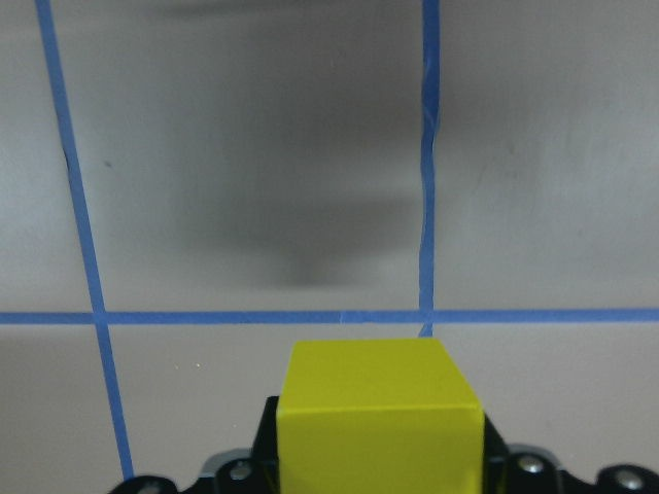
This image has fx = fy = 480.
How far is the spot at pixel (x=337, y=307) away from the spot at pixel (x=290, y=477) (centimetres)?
22.1 centimetres.

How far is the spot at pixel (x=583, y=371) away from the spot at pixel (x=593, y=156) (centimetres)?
14.9 centimetres.

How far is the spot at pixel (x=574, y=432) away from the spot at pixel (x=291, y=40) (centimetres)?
33.6 centimetres.

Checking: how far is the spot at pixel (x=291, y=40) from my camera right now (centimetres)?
29.7 centimetres.

